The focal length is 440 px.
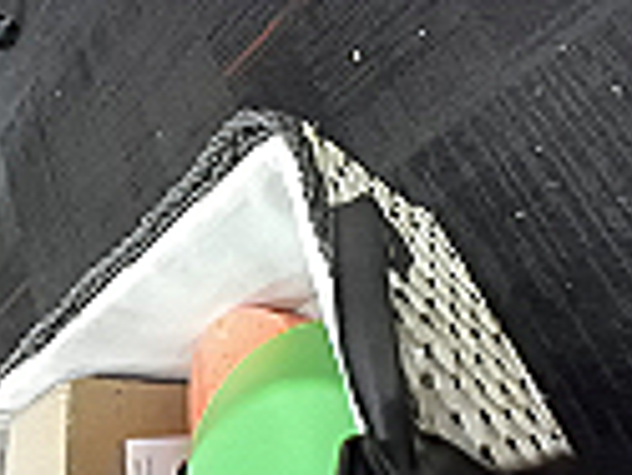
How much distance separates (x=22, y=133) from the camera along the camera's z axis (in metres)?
0.930

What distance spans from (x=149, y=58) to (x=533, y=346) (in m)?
0.655

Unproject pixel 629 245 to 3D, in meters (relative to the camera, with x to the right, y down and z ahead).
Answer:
(0.233, 0.006, 0.329)

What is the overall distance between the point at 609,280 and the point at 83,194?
78.1 centimetres

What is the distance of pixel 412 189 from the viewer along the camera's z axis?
428mm

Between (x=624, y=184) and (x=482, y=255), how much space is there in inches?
4.57

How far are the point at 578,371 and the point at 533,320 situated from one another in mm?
48

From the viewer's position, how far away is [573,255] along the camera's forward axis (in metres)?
0.349

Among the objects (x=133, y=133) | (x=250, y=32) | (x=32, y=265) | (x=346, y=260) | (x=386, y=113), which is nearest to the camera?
(x=346, y=260)

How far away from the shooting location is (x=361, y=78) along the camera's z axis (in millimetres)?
466

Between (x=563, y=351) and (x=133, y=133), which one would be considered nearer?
(x=563, y=351)

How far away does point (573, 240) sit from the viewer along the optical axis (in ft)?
1.147

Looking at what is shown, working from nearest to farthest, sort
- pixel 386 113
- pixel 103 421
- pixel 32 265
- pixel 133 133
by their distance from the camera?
1. pixel 103 421
2. pixel 386 113
3. pixel 133 133
4. pixel 32 265

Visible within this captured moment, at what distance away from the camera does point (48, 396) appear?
34.3 centimetres

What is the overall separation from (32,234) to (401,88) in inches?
31.73

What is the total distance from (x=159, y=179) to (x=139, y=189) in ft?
0.170

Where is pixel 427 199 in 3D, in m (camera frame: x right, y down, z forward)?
(0.105, -0.036, 0.420)

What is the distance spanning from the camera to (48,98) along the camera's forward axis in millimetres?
872

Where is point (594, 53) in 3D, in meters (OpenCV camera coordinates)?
(0.218, -0.145, 0.348)

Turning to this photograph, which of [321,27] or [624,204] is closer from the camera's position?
[624,204]

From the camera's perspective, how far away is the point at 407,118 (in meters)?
0.435

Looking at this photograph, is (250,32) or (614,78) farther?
(250,32)

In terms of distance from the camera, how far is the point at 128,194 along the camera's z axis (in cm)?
69.8
